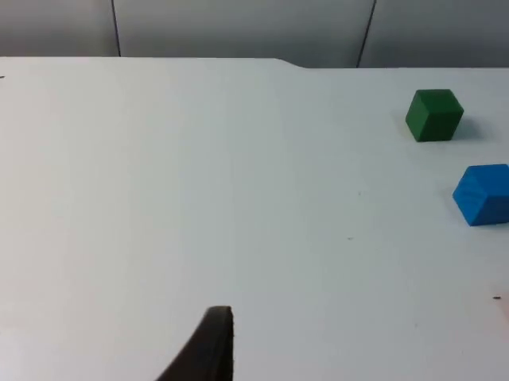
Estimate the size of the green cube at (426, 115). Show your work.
True span: about 7.5 cm
Opposite edges: (405, 116), (462, 114)
Span in the image = sqrt((462 - 405)^2 + (116 - 114)^2) = 57 px
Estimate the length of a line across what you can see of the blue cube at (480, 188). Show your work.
True span: about 7.0 cm
Opposite edges: (480, 165), (480, 225)
Span in the image = 225 - 165 = 60 px
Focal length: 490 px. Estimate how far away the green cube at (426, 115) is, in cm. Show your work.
Depth = focal length * true span / span in the image = 490 * 7.5 / 57 = 64.5 cm
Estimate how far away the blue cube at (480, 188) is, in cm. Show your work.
Depth = focal length * true span / span in the image = 490 * 7.0 / 60 = 57.2 cm
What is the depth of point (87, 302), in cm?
46.9
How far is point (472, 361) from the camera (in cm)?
45.6
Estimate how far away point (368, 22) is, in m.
0.802
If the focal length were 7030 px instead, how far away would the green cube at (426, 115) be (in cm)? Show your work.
Depth = focal length * true span / span in the image = 7030 * 7.5 / 57 = 925.0 cm
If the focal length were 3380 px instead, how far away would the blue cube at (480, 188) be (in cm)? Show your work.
Depth = focal length * true span / span in the image = 3380 * 7.0 / 60 = 394.3 cm
